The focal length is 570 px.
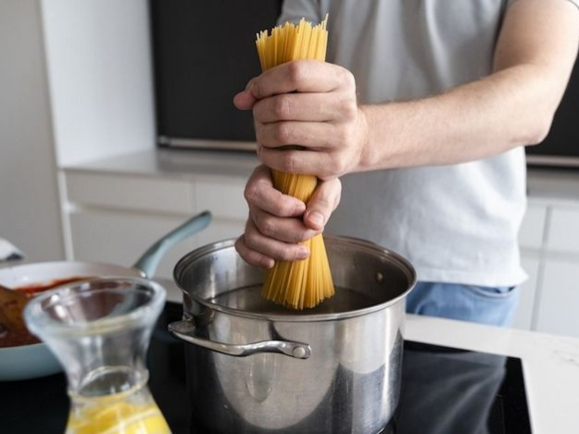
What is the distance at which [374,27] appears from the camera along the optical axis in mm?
815

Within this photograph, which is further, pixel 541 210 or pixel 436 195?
pixel 541 210

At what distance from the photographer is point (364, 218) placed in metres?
0.84

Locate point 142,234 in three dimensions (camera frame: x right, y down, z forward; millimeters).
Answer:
(-431, 51, 1680)

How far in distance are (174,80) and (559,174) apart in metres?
1.24

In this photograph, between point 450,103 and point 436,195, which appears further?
point 436,195

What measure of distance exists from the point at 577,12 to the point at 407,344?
0.45 metres

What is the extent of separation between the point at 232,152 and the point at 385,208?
115 cm

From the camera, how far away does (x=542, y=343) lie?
67 cm

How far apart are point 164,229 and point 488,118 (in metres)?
1.22

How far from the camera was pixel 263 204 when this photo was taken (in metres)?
0.52

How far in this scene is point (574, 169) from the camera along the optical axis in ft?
5.31

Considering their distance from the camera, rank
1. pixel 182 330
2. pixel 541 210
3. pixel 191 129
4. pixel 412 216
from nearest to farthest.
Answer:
pixel 182 330 < pixel 412 216 < pixel 541 210 < pixel 191 129

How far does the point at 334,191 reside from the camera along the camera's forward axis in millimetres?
534

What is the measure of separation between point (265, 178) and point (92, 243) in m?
1.34

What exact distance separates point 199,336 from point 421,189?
0.47 meters

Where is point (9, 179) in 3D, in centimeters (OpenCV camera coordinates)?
(-84, -11, 172)

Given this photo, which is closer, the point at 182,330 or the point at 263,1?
the point at 182,330

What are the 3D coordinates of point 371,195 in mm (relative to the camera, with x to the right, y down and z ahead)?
(120, -31, 834)

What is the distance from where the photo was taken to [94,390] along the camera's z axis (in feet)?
1.08

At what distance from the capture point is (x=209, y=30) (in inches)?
72.0

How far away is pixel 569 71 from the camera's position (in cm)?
67

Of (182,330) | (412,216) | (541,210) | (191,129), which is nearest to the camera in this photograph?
(182,330)
